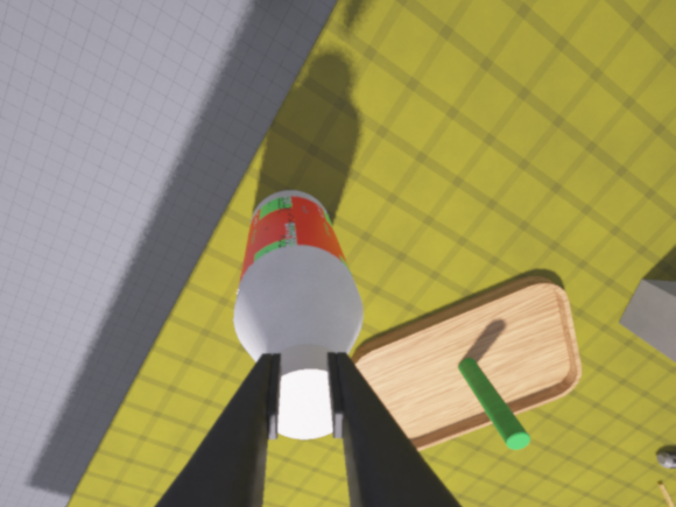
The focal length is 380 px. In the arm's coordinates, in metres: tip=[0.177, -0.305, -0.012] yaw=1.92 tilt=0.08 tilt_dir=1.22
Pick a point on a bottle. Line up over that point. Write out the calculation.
Bottle: pixel (297, 304)
Where the gripper would land: (297, 295)
Error right in the image ≈ -0.001 m
Error up in the image ≈ -0.002 m
Image right, in the arm's axes = (cos(yaw), sin(yaw)) = (cos(1.92), sin(1.92)) = (-0.342, 0.940)
Image up, in the arm's axes = (-sin(yaw), cos(yaw)) = (-0.940, -0.342)
Move = error right × image right + error up × image up = -0.001 × (-0.342, 0.940) + (-0.002) × (-0.940, -0.342) = (0.002, 0.000) m
Goal = tip + move = (0.177, -0.305) + (0.002, 0.000) = (0.179, -0.305) m
Length of the move = √(0.002² + 0.000²) = 0.002 m
Already lined up (within 0.02 m)? 0.002 < 0.02, so yes
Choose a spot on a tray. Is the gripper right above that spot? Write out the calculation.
Tray: pixel (488, 333)
Where the gripper would land: (297, 295)
Error right in the image ≈ 0.167 m
Error up in the image ≈ -0.120 m
Image right, in the arm's axes = (cos(yaw), sin(yaw)) = (cos(1.92), sin(1.92)) = (-0.342, 0.940)
Image up, in the arm's axes = (-sin(yaw), cos(yaw)) = (-0.940, -0.342)
Move = error right × image right + error up × image up = 0.167 × (-0.342, 0.940) + (-0.120) × (-0.940, -0.342) = (0.056, 0.198) m
Goal = tip + move = (0.177, -0.305) + (0.056, 0.198) = (0.233, -0.107) m
Length of the move = √(0.056² + 0.198²) = 0.206 m
Lined up (within 0.02 m)? 0.206 ≥ 0.02, so no
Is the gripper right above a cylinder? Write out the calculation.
Cylinder: pixel (494, 405)
Where the gripper would land: (297, 295)
Error right in the image ≈ 0.149 m
Error up in the image ≈ -0.146 m
Image right, in the arm's axes = (cos(yaw), sin(yaw)) = (cos(1.92), sin(1.92)) = (-0.342, 0.940)
Image up, in the arm's axes = (-sin(yaw), cos(yaw)) = (-0.940, -0.342)
Move = error right × image right + error up × image up = 0.149 × (-0.342, 0.940) + (-0.146) × (-0.940, -0.342) = (0.086, 0.190) m
Goal = tip + move = (0.177, -0.305) + (0.086, 0.190) = (0.263, -0.115) m
Length of the move = √(0.086² + 0.190²) = 0.209 m
Lined up (within 0.02 m)? 0.209 ≥ 0.02, so no
